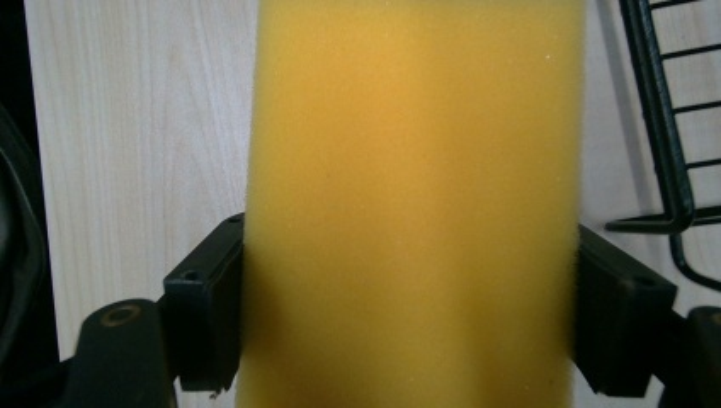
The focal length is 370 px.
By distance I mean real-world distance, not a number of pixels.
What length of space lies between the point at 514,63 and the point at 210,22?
0.153 metres

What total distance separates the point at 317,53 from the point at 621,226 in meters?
0.141

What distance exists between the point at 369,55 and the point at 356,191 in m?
0.024

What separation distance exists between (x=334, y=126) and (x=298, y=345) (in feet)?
0.139

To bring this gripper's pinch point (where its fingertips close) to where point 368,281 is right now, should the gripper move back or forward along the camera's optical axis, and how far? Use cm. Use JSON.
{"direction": "back", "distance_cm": 4.4}

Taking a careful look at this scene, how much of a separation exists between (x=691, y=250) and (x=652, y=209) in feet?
0.069

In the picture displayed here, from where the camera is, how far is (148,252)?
0.164 metres

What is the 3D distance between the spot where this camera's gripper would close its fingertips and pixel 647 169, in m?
0.114

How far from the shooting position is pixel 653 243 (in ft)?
0.476

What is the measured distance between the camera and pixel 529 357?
0.229 ft

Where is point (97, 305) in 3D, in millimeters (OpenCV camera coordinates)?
(-117, 46, 164)

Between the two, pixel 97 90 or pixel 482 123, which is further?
pixel 97 90

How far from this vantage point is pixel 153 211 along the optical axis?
0.165 m

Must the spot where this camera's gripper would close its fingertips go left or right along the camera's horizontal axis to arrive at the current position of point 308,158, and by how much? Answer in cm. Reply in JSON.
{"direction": "left", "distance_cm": 1.8}

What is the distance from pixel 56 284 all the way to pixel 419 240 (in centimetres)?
18.0

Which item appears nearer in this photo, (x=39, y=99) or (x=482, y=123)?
(x=482, y=123)

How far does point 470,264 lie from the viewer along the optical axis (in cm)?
6.7

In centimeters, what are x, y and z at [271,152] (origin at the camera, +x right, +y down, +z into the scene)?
(-1.7, -1.0, 7.1)

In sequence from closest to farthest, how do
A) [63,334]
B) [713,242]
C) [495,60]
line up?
[495,60], [713,242], [63,334]

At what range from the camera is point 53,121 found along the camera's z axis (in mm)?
172

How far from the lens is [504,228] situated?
6.7cm

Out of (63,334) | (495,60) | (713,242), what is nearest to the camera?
(495,60)

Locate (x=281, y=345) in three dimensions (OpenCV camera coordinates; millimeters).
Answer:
(-15, 28, 72)

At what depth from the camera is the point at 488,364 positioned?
6.9 centimetres

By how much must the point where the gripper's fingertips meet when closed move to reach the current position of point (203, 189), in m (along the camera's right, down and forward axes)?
(-0.078, -0.013, 0.052)

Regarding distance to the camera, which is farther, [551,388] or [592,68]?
[592,68]

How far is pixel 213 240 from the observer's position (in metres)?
0.078
